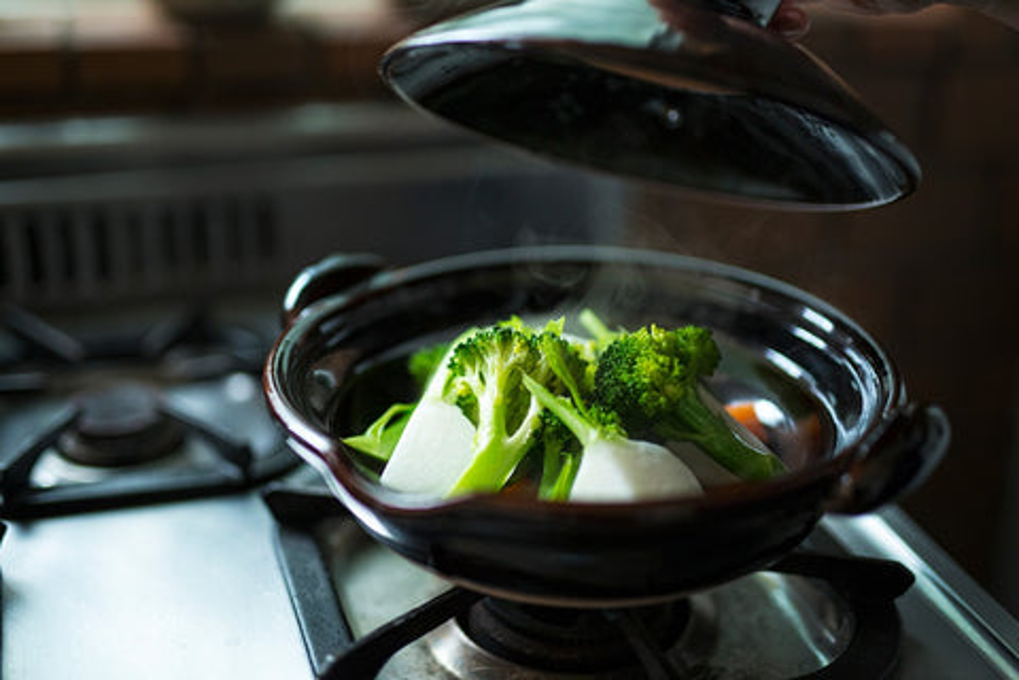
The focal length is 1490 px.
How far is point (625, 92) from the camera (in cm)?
64.3
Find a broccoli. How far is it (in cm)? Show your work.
Position in the image: (676, 396)
Edges: (610, 343), (773, 474)
Size in pixels = sqrt((773 - 610)^2 + (474 - 343)^2) = 209 px
Physical size: about 8.6 cm
Depth = focal length * physical size / size in pixels = 1490 * 8.6 / 209 = 61.3 cm
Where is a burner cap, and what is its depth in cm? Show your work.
Position in the image: (567, 634)
Edges: (463, 630), (678, 634)
Size in pixels = sqrt((678 - 463)^2 + (634 - 630)^2) = 215 px
Physical size: about 8.7 cm
Depth = focal length * physical size / size in pixels = 1490 * 8.7 / 215 = 60.3 cm
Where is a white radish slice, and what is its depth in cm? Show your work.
Position in the image: (631, 472)
Edges: (578, 472), (695, 477)
Size in pixels = sqrt((695 - 578)^2 + (477 - 472)^2) = 117 px
Physical size: about 4.4 cm
Depth = focal length * physical size / size in pixels = 1490 * 4.4 / 117 = 56.0 cm
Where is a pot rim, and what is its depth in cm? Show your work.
Position in the image: (582, 513)
Edges: (264, 385), (901, 404)
Size in pixels = sqrt((901 - 264)^2 + (404 - 385)^2) = 637 px
Physical size: about 22.9 cm
Depth = focal length * physical size / size in pixels = 1490 * 22.9 / 637 = 53.6 cm
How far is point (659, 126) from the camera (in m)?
0.64
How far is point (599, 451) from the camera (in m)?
0.57
